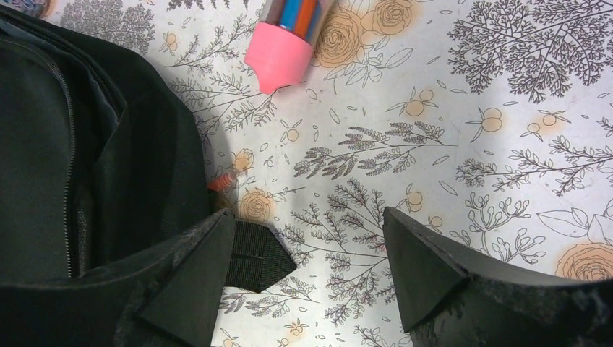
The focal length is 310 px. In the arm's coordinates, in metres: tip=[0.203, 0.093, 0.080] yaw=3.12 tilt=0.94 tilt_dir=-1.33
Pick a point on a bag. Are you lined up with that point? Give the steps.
Bag: at (111, 144)
Going straight down, the gripper lands at: (346, 204)
Offset right in the picture ≈ -0.109 m
Offset up in the picture ≈ 0.037 m
Picture right, in the arm's axes = (cos(yaw), sin(yaw)) = (cos(3.12), sin(3.12)) = (-1.000, 0.022)
Picture up, in the arm's axes = (-sin(yaw), cos(yaw)) = (-0.022, -1.000)
Move = offset right * picture right + offset up * picture up = -0.109 * (-1.000, 0.022) + 0.037 * (-0.022, -1.000) = (0.108, -0.039) m
New position = tip + move = (0.203, 0.093) + (0.108, -0.039) = (0.311, 0.054) m
Distance to move = sqrt(0.108^2 + (-0.039)^2) = 0.115 m
Lined up (within 0.02 m)? 0.115 >= 0.02, so no
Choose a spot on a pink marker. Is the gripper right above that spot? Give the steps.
Pink marker: at (288, 28)
Going straight down, the gripper lands at: (346, 204)
Offset right in the picture ≈ -0.031 m
Offset up in the picture ≈ 0.116 m
Picture right, in the arm's axes = (cos(yaw), sin(yaw)) = (cos(3.12), sin(3.12)) = (-1.000, 0.022)
Picture up, in the arm's axes = (-sin(yaw), cos(yaw)) = (-0.022, -1.000)
Move = offset right * picture right + offset up * picture up = -0.031 * (-1.000, 0.022) + 0.116 * (-0.022, -1.000) = (0.028, -0.117) m
New position = tip + move = (0.203, 0.093) + (0.028, -0.117) = (0.231, -0.024) m
Distance to move = sqrt(0.028^2 + (-0.117)^2) = 0.120 m
Lined up (within 0.02 m)? 0.120 >= 0.02, so no
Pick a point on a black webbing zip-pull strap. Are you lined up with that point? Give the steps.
Black webbing zip-pull strap: at (262, 264)
Going straight down, the gripper lands at: (346, 204)
Offset right in the picture ≈ -0.062 m
Offset up in the picture ≈ -0.046 m
Picture right, in the arm's axes = (cos(yaw), sin(yaw)) = (cos(3.12), sin(3.12)) = (-1.000, 0.022)
Picture up, in the arm's axes = (-sin(yaw), cos(yaw)) = (-0.022, -1.000)
Move = offset right * picture right + offset up * picture up = -0.062 * (-1.000, 0.022) + (-0.046) * (-0.022, -1.000) = (0.063, 0.045) m
New position = tip + move = (0.203, 0.093) + (0.063, 0.045) = (0.266, 0.138) m
Distance to move = sqrt(0.063^2 + 0.045^2) = 0.077 m
Lined up (within 0.02 m)? 0.077 >= 0.02, so no
